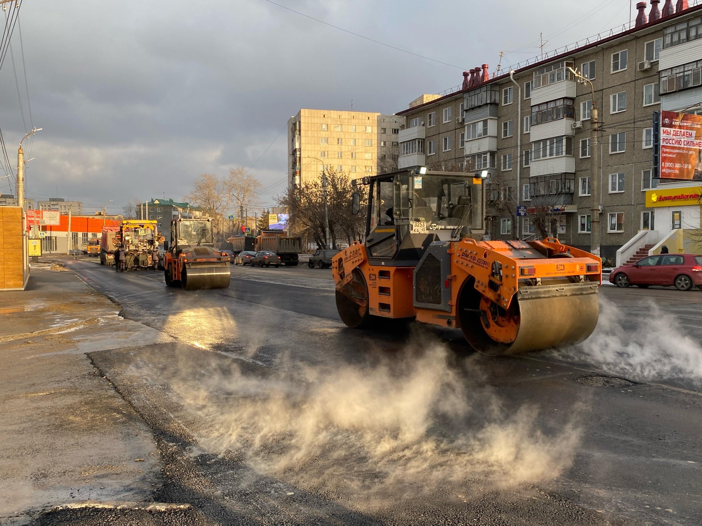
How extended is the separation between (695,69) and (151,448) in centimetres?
3430

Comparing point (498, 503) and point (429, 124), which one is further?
point (429, 124)

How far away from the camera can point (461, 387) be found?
638cm

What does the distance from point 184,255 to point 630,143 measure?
91.6ft

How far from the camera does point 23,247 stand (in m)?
22.6

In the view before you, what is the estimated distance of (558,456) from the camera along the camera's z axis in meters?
4.31

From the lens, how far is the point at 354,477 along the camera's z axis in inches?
156

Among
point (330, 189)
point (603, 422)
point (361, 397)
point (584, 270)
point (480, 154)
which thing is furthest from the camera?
point (330, 189)

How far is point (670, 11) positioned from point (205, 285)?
105 ft

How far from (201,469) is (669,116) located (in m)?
27.1

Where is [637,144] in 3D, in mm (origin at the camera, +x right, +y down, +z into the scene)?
(17291, -7146, 34094)

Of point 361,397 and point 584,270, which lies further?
point 584,270

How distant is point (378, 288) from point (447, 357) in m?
2.20

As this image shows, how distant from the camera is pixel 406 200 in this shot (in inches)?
383

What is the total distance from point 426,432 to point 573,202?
123 feet

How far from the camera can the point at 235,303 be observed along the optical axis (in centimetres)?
1616

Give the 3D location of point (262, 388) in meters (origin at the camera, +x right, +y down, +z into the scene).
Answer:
(-1.01, 1.44, 6.50)

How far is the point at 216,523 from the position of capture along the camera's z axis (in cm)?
335

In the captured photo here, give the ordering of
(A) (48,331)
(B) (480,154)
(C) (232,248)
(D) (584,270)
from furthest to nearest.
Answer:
(C) (232,248), (B) (480,154), (A) (48,331), (D) (584,270)

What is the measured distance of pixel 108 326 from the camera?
11.9 m

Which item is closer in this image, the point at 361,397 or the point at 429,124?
the point at 361,397

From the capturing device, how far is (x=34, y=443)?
4801mm

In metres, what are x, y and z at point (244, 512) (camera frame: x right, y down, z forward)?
(-0.66, 1.54, 3.50)
